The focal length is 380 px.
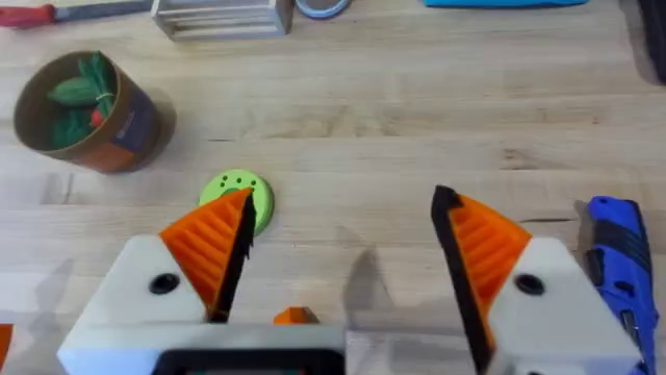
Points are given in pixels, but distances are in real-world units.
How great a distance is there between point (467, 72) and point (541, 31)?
10.7 cm

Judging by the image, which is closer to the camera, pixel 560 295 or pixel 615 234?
pixel 560 295

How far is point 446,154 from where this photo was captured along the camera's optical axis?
0.450m

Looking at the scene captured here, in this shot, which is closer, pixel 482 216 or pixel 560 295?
pixel 560 295

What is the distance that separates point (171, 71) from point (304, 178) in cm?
27.3

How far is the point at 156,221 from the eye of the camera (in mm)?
486

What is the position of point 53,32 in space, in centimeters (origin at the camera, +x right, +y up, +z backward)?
(-46.9, 24.6, -62.7)

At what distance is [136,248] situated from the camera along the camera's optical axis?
133mm

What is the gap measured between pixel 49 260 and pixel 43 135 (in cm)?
16.1

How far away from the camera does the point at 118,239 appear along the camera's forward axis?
486mm

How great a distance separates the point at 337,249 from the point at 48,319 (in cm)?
36.9

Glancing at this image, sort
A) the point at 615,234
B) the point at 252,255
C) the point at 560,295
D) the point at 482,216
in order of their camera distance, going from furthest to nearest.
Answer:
the point at 252,255 > the point at 615,234 > the point at 482,216 > the point at 560,295

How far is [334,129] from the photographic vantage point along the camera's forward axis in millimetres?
485

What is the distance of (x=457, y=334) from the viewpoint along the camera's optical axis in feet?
1.273

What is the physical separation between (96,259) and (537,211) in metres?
0.532

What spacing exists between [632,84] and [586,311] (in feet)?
1.494

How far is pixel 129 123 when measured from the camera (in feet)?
1.500

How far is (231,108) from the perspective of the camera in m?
0.520

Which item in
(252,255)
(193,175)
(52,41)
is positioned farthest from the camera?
(52,41)

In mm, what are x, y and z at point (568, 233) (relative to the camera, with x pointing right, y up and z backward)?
(244, -55, -401)

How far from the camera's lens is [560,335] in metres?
0.099

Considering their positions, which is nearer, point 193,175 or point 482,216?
point 482,216

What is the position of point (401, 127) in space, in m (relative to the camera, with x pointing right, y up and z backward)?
(0.079, 0.067, -0.471)
